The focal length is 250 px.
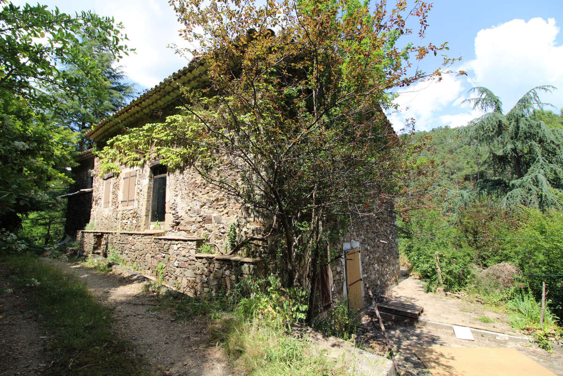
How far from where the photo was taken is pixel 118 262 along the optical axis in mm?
7312

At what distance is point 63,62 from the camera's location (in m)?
3.32

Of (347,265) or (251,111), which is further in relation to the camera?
(347,265)

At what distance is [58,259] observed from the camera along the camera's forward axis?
861 cm

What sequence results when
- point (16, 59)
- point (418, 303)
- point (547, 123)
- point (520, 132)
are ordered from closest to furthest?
point (16, 59)
point (418, 303)
point (520, 132)
point (547, 123)

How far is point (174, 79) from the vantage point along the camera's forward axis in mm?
5586

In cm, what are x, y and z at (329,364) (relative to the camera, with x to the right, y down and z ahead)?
(53, 194, 278)

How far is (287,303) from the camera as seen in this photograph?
157 inches

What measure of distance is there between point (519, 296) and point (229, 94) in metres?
9.74

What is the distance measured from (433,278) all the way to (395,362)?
8.24m

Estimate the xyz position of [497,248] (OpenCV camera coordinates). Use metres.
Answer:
(7.73, 2.16, 9.01)

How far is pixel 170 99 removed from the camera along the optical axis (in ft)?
20.7

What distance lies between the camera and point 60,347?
2.93m

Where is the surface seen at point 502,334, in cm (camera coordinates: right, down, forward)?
(535, 356, 611)

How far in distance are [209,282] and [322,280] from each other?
2383mm

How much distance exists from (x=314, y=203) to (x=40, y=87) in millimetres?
4323

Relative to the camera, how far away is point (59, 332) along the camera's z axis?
3.26m

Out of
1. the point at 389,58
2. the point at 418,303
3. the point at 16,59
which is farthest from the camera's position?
the point at 418,303

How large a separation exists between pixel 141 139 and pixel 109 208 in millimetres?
3179

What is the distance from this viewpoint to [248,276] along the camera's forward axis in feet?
13.3

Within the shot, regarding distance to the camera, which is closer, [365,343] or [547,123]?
[365,343]

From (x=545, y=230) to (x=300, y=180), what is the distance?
8.10m
